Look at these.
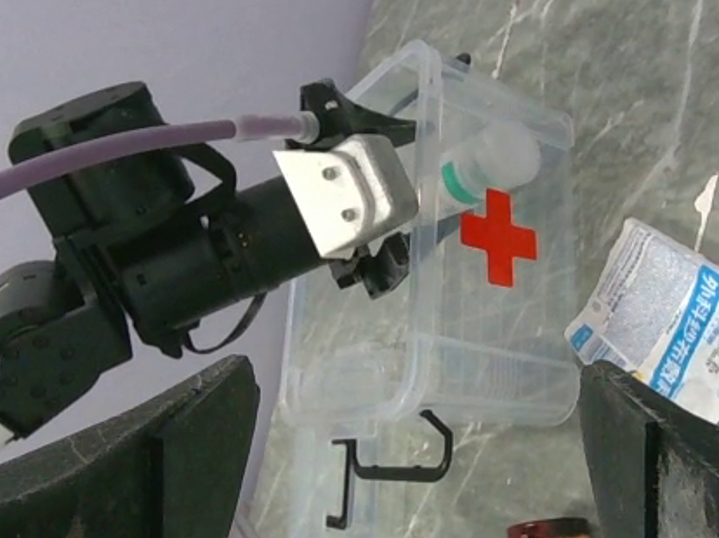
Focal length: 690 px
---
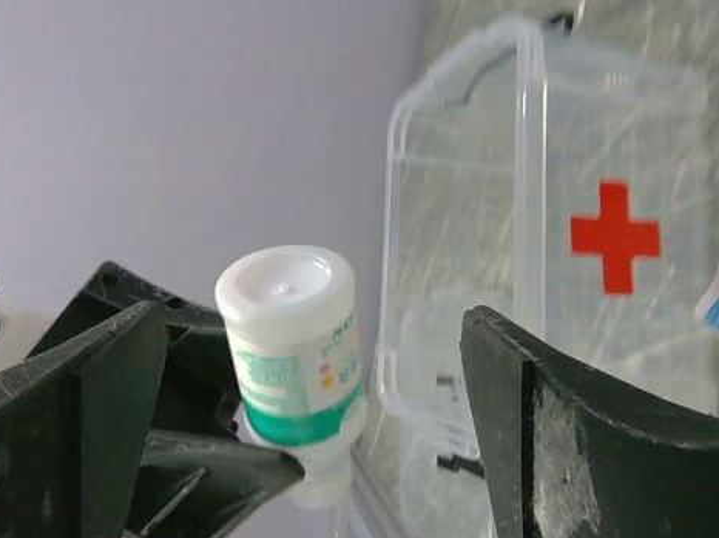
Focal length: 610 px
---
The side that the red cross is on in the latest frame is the right.
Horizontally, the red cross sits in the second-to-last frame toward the right.
